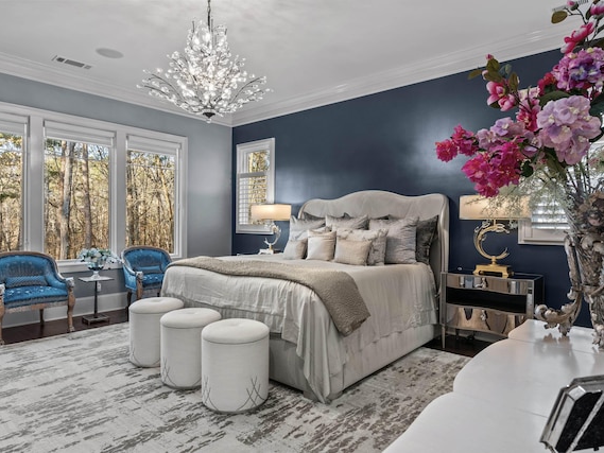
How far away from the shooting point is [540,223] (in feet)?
12.5

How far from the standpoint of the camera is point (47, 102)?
4.90 m

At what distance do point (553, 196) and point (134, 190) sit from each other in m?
5.58

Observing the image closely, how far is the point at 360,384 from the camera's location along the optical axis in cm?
302

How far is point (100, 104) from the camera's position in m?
5.36

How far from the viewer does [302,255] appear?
15.0 ft

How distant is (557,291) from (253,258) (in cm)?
302

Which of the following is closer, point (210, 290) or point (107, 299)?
point (210, 290)

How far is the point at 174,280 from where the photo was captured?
3829 millimetres

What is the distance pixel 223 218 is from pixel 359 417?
485cm

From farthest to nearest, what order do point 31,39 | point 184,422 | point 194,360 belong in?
point 31,39
point 194,360
point 184,422

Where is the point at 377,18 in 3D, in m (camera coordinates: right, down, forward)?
(0.67, -1.85, 3.59)

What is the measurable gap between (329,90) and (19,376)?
455cm

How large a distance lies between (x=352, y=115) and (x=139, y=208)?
334 cm

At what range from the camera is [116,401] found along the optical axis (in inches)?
107

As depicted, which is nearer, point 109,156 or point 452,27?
point 452,27

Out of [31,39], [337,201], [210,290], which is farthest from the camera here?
[337,201]

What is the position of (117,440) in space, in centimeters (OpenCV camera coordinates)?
(-102, 119, 224)

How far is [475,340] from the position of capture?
4169mm

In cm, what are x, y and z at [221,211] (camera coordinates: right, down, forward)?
(-137, -25, 683)

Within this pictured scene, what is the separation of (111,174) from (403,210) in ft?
12.9

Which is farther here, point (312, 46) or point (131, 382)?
point (312, 46)

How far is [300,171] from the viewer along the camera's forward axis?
590 cm
